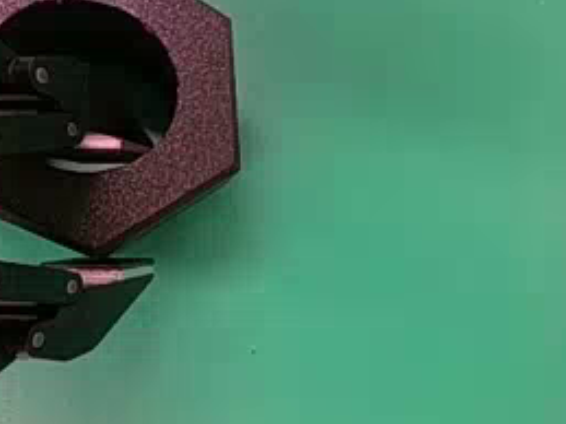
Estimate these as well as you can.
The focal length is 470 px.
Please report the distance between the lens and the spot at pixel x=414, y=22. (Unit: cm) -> 24.4
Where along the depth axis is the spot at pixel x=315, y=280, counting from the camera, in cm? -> 21.2
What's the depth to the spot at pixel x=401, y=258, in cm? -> 22.5
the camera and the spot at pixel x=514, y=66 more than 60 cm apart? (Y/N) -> N
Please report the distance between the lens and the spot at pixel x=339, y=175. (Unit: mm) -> 222
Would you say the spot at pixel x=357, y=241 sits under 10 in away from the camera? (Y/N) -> Y
